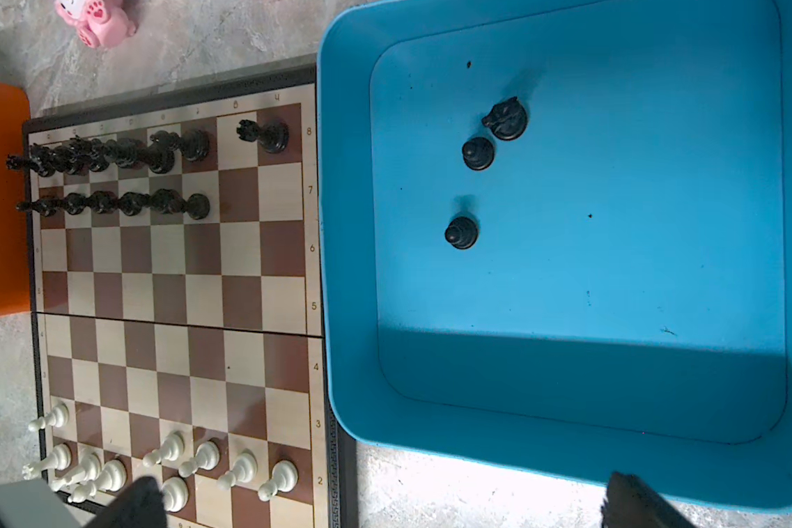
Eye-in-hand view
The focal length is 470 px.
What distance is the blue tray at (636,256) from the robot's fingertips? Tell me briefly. It's 16.9 centimetres.
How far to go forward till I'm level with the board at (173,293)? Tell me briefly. About 20.3 centimetres.
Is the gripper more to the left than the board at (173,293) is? no
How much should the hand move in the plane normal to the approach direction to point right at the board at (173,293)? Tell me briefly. Shift 13.6 centimetres to the left and 8.6 centimetres down.
